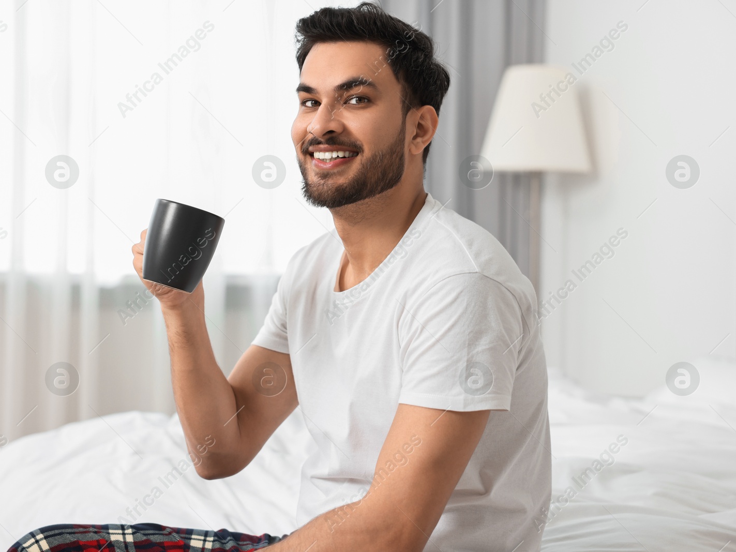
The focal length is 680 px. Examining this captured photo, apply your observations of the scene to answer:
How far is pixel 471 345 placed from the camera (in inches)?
29.3

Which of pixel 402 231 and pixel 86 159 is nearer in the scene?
pixel 402 231

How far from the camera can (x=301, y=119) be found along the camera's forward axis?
1.00 meters

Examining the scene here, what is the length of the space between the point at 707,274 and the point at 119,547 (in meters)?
2.28

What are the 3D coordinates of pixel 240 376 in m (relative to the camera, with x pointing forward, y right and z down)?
(1.10, -0.21, 0.16)

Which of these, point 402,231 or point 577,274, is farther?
point 577,274

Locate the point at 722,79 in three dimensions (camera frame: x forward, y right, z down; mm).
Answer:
(2399, 1259, -695)

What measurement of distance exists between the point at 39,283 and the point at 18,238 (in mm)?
174

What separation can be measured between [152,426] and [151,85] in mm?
1383

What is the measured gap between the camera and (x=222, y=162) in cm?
265

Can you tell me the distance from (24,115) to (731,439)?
7.79 feet

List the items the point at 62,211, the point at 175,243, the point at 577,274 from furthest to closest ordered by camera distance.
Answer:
the point at 577,274 > the point at 62,211 > the point at 175,243

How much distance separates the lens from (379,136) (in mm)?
959

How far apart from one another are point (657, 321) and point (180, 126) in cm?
198

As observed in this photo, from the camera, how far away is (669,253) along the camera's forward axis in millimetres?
2587

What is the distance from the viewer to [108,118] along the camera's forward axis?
8.10 feet

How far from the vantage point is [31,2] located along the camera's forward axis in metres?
2.37

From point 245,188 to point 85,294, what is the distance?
0.72m

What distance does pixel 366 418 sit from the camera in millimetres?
867

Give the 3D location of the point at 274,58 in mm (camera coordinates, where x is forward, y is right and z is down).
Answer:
(2720, -375, -872)

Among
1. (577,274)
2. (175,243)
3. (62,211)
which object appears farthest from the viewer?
(577,274)

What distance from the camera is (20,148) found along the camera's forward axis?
2.35 metres
